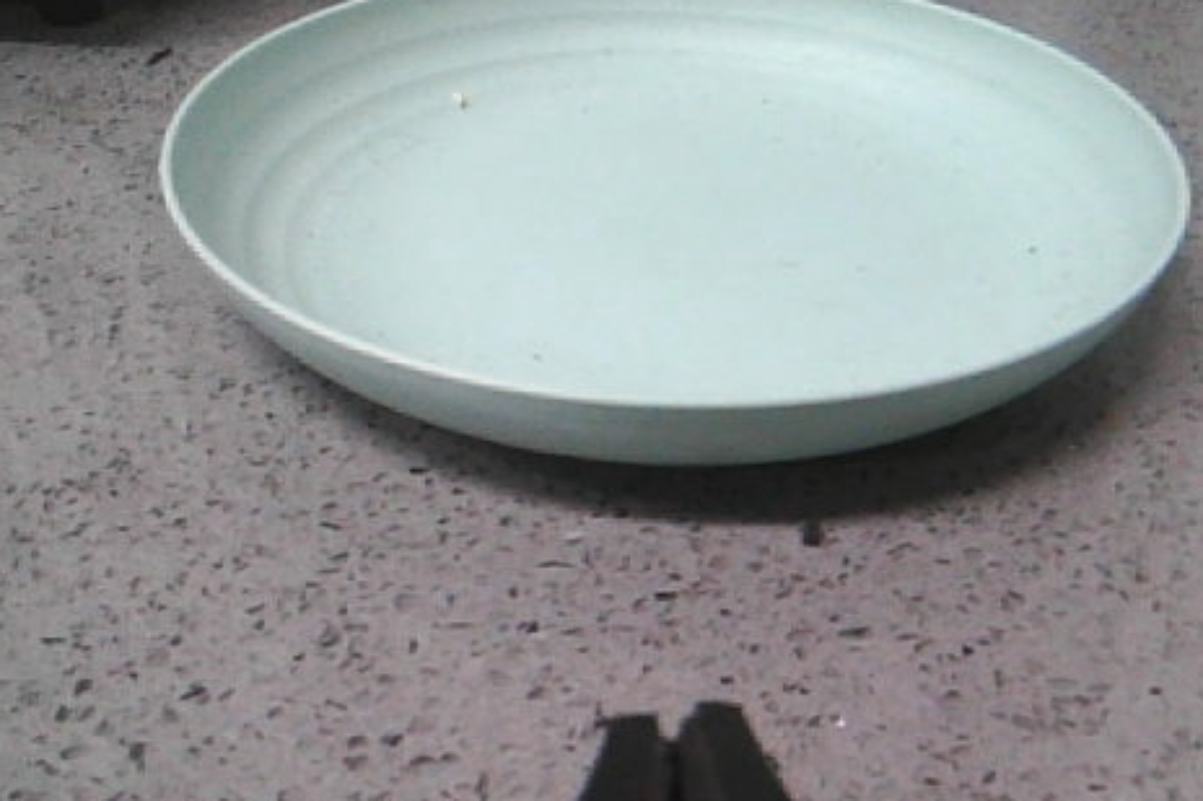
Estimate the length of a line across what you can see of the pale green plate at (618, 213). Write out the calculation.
Actual size ~ 18.3 cm
Edges: (168, 201), (1184, 227)
Size in the image = sqrt((1184 - 168)**2 + (227 - 201)**2) = 1016 px
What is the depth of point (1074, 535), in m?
0.205
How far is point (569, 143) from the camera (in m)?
0.305
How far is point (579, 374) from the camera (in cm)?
23.1
